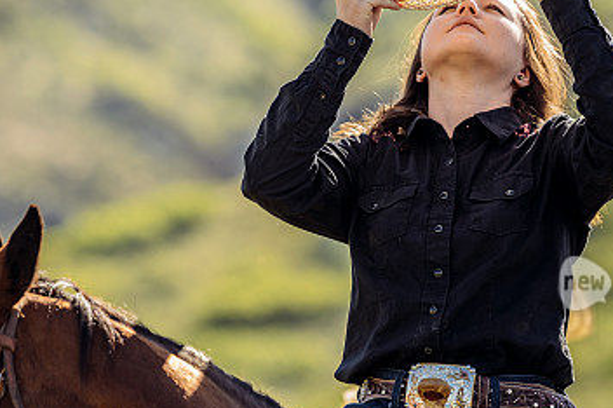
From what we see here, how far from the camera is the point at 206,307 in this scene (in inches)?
1919

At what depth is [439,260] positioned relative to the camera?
6982 millimetres

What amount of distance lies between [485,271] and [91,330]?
1.66 metres

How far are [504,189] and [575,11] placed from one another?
2.03 ft

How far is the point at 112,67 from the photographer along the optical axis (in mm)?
58339

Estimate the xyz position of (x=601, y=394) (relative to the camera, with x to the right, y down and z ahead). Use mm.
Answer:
(3957, 2557, 42028)

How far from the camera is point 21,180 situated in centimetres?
5320

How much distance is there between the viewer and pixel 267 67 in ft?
194

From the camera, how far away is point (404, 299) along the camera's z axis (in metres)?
7.03

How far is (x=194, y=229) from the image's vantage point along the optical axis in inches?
2083

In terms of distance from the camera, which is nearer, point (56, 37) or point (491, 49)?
point (491, 49)

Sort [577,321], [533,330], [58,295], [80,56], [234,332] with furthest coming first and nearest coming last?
[80,56], [234,332], [577,321], [533,330], [58,295]

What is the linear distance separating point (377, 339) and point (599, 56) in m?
0.97

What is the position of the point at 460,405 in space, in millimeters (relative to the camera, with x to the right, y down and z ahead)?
(330, 431, 6713)

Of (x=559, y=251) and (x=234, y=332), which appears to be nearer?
(x=559, y=251)

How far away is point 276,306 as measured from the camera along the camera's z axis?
48.6 m

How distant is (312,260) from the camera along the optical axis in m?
51.2

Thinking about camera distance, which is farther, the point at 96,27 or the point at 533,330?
the point at 96,27

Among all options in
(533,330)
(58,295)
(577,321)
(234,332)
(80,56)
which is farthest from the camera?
(80,56)

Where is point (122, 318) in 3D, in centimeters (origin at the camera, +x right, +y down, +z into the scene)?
(-33, 21, 565)

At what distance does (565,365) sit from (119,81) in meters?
50.9

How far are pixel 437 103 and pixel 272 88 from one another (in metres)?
50.2

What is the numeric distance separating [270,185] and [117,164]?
4786cm
